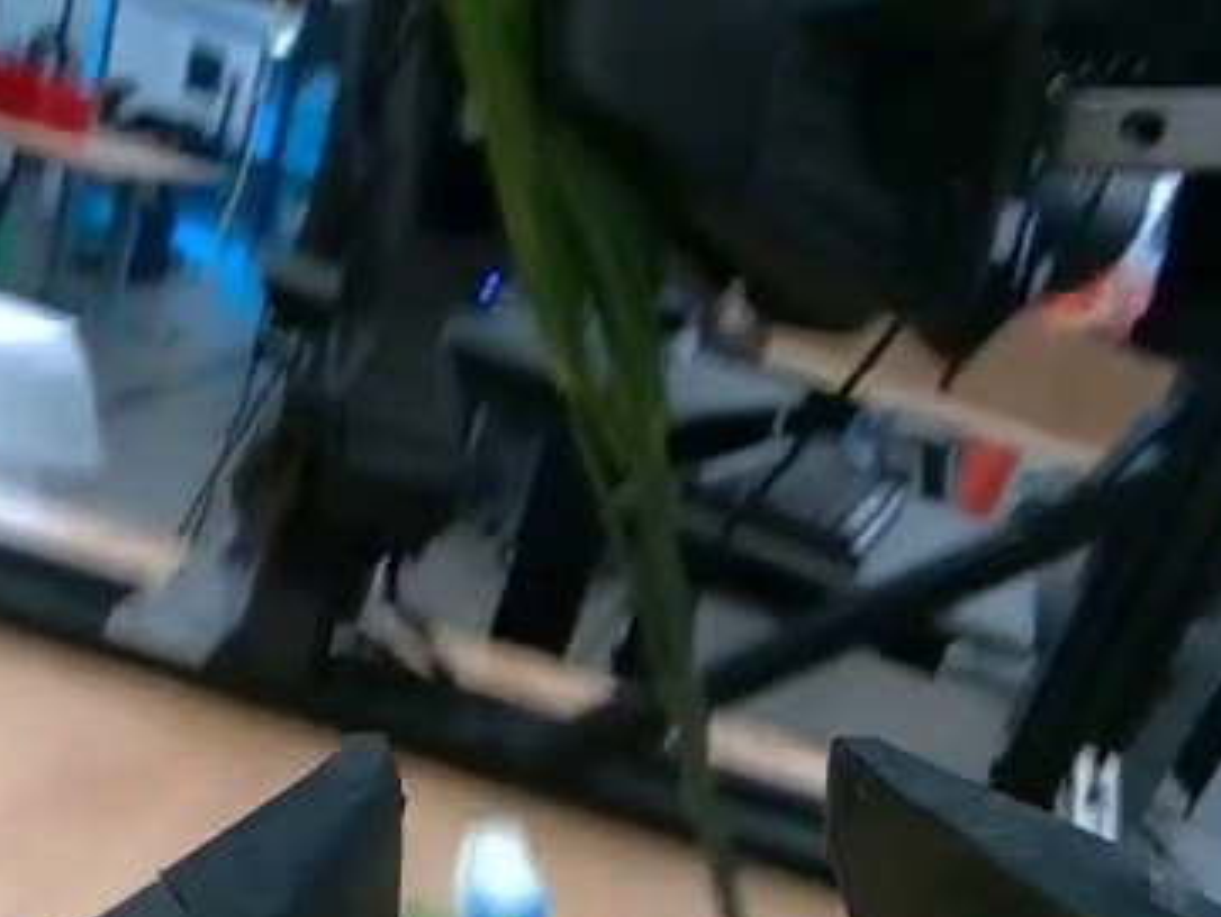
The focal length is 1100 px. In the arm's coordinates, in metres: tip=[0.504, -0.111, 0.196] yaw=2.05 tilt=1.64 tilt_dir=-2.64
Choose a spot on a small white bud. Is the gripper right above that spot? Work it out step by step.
Small white bud: at (497, 891)
Going straight down, the gripper lands: below the image
Offset right in the image ≈ 0.031 m
Offset up in the image ≈ 0.252 m
Image right, in the arm's axes = (cos(yaw), sin(yaw)) = (cos(2.05), sin(2.05)) = (-0.461, 0.887)
Image up, in the arm's axes = (-sin(yaw), cos(yaw)) = (-0.887, -0.461)
Move = offset right × image right + offset up × image up = 0.031 × (-0.461, 0.887) + 0.252 × (-0.887, -0.461) = (-0.238, -0.089) m
New position = tip + move = (0.504, -0.111) + (-0.238, -0.089) = (0.266, -0.200) m
Length of the move = √((-0.238)² + (-0.089)²) = 0.254 m
Lined up (within 0.02 m)? 0.254 ≥ 0.02, so no
